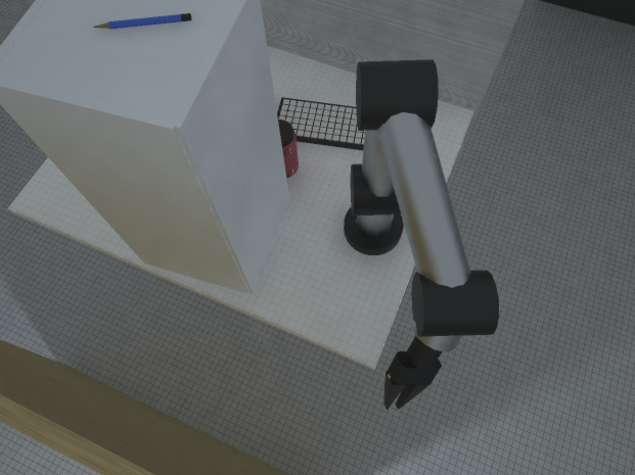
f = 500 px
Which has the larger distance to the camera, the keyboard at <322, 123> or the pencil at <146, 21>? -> the keyboard
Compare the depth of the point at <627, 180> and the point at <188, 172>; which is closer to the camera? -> the point at <188, 172>
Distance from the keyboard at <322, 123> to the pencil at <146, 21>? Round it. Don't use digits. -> seventy centimetres
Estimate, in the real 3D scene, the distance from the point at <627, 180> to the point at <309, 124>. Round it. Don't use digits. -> one hundred forty-seven centimetres
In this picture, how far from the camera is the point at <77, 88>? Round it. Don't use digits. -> sixty-one centimetres
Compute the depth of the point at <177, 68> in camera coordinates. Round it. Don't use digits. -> sixty-two centimetres
